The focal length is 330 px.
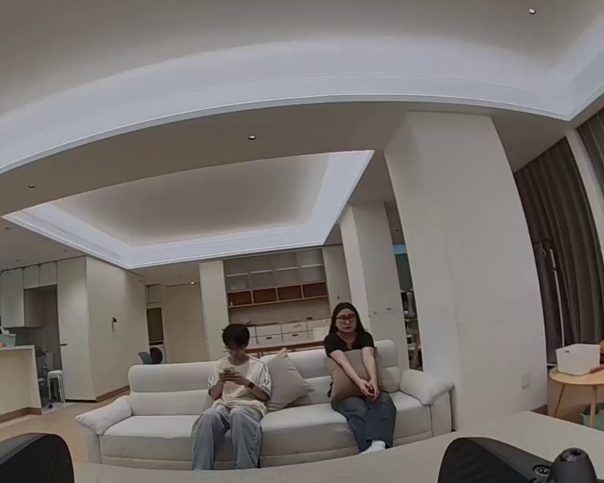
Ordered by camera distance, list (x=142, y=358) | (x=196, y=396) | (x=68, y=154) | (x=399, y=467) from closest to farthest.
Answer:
(x=399, y=467) < (x=68, y=154) < (x=196, y=396) < (x=142, y=358)

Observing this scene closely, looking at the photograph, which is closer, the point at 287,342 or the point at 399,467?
the point at 399,467

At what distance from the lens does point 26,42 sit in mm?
1229

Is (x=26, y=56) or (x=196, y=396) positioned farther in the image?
(x=196, y=396)

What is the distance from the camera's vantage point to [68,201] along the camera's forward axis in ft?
10.438

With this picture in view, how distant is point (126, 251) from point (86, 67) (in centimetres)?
452.9

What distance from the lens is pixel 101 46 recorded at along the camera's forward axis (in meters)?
1.531

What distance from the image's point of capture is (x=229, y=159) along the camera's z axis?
261.4cm

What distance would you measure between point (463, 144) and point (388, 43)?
0.902 metres

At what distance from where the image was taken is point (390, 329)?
3875 mm

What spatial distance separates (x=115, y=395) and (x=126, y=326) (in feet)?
4.706

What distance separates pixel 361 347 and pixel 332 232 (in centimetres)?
356.0

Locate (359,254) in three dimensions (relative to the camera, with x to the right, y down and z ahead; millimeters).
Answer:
(735, 152, 4115)

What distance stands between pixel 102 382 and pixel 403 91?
5.513 meters

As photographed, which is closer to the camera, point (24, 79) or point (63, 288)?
point (24, 79)

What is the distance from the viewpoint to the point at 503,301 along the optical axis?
196.5 cm

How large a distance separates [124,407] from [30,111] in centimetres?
251.4

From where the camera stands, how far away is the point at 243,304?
5.845 metres

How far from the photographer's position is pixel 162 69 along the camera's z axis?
6.173 ft

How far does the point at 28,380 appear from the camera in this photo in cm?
299.9

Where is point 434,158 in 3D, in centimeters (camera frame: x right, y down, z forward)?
(94.8, -60.1, 218.0)

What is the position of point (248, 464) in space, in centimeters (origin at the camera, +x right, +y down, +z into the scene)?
(-27.0, 126.0, 153.3)

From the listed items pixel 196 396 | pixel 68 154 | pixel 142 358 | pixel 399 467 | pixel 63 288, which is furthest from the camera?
pixel 63 288
